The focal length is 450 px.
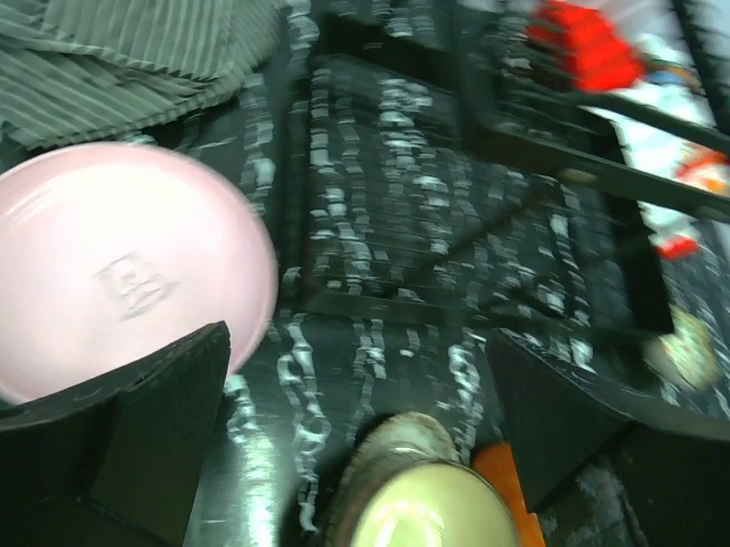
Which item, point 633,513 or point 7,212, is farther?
point 7,212

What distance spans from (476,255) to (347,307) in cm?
19.6

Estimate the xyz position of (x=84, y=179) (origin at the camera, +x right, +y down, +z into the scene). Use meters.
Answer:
(-0.204, -0.071, 0.318)

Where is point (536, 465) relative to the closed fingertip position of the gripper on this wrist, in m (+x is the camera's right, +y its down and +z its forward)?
(0.044, 0.027, -0.041)

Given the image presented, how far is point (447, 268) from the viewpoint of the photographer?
0.456 metres

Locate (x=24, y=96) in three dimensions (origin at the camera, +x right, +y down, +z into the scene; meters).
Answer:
(-0.246, -0.131, 0.317)

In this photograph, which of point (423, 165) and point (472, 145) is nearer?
point (472, 145)

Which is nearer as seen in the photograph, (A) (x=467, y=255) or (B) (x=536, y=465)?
(B) (x=536, y=465)

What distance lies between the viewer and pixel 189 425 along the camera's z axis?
112mm

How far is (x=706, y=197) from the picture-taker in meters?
0.215

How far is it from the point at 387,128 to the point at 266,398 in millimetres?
310

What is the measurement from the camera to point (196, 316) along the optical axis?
1.087 feet

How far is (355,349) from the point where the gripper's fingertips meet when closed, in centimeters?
23.8

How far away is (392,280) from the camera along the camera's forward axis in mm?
422

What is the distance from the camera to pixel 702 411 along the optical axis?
1.825 feet

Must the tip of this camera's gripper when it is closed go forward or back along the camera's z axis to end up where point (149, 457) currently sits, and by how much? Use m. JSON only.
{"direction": "back", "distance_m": 0.058}

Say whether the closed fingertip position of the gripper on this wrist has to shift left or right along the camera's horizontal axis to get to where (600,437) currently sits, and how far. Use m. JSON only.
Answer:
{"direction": "right", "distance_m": 0.044}

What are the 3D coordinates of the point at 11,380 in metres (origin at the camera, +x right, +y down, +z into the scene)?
(-0.209, 0.060, 0.259)

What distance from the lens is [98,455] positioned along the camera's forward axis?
7.3cm

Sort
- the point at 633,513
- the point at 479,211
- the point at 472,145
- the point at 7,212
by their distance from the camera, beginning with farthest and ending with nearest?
the point at 479,211 → the point at 7,212 → the point at 472,145 → the point at 633,513

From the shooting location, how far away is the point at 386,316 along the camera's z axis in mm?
398

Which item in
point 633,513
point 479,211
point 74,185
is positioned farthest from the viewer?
point 479,211

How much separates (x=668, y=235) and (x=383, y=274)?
1.507 ft

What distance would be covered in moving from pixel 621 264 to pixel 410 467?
40.5cm

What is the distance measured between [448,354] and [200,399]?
0.330 meters

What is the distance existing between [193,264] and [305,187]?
0.129 metres

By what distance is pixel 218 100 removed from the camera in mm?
392
